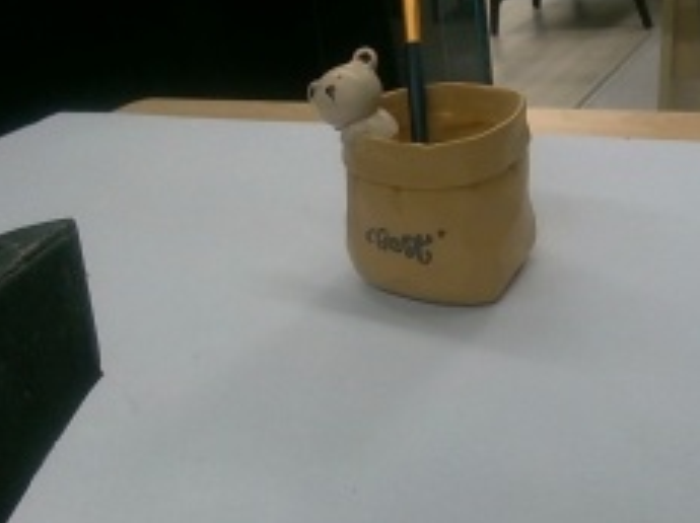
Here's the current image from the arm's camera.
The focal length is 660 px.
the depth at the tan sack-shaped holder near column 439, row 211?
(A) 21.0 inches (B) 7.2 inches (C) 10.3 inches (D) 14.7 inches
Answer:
(C)
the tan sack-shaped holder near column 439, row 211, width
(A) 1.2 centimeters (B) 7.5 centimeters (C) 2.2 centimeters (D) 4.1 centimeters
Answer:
(B)
